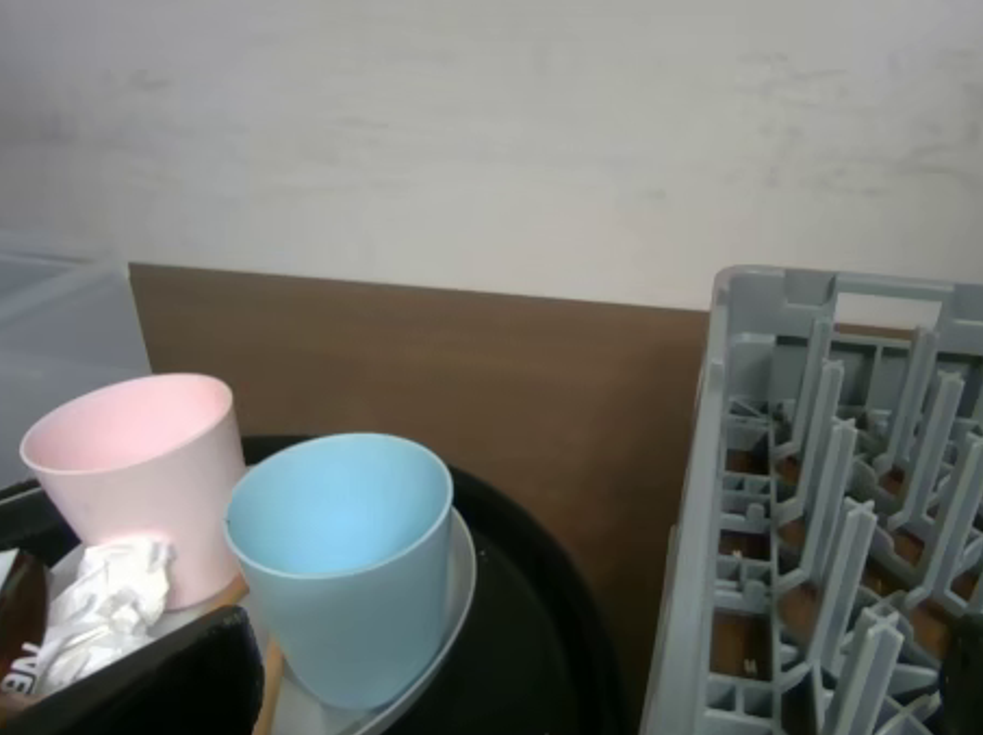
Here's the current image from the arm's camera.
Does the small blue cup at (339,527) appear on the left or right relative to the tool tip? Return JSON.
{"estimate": "left"}

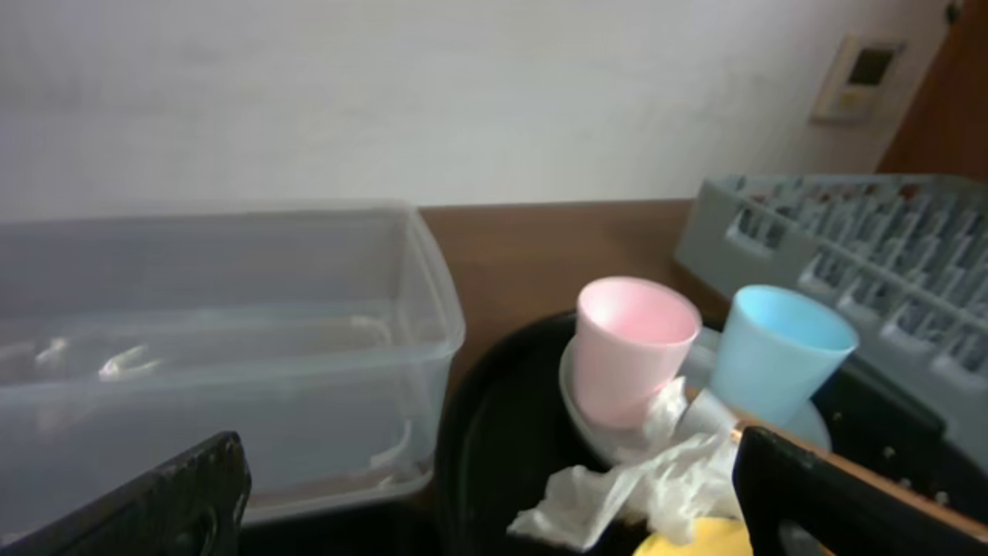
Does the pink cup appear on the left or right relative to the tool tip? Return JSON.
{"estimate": "right"}

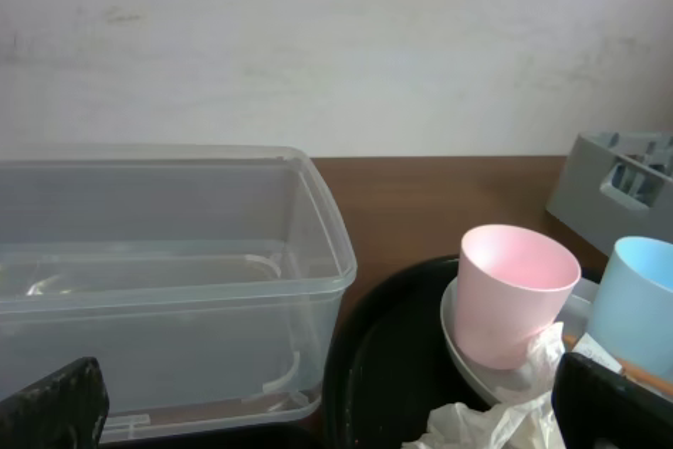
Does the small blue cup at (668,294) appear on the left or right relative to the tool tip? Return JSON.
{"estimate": "right"}

